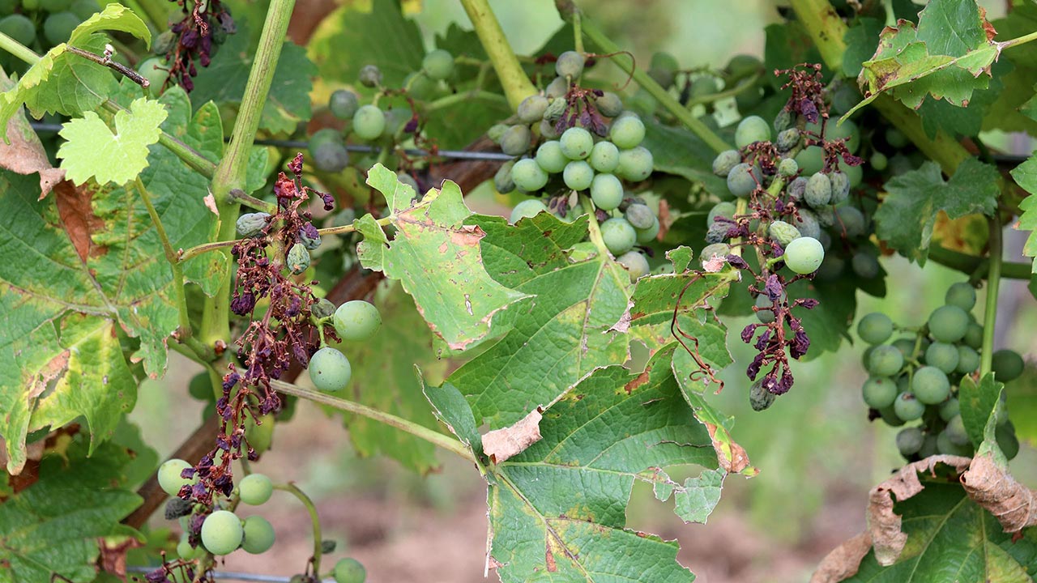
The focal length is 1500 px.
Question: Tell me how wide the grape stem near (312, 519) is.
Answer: around 0.005m

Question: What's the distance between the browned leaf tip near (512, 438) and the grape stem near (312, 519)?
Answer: around 0.139m

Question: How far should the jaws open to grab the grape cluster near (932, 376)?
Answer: around 0.077m

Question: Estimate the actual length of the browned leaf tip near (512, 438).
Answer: around 0.027m

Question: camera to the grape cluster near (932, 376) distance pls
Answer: around 0.701m

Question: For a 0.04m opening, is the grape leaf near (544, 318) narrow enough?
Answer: no

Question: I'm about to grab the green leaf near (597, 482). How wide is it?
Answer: around 0.107m

